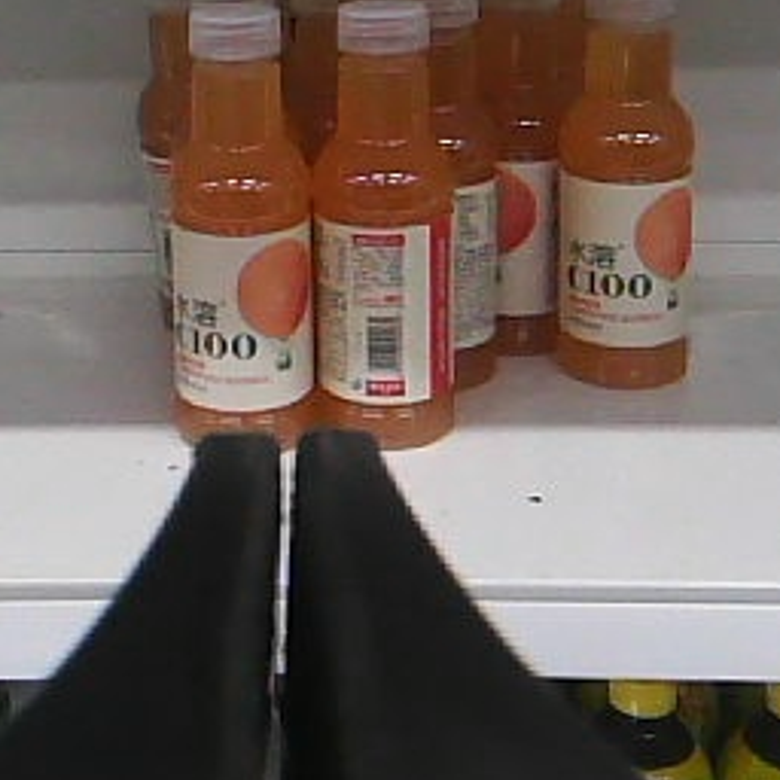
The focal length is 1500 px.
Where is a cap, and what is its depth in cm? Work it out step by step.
Position in the image: (373, 28)
Edge pixels: (339, 25), (428, 25)
Size in the image = 428 − 339 = 89 px
Physical size ≈ 3.8 cm
Depth = focal length × physical size / size in the image = 1500 × 3.8 / 89 = 64.0 cm
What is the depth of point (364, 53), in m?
0.643
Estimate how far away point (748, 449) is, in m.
0.666
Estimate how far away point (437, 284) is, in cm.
66.0
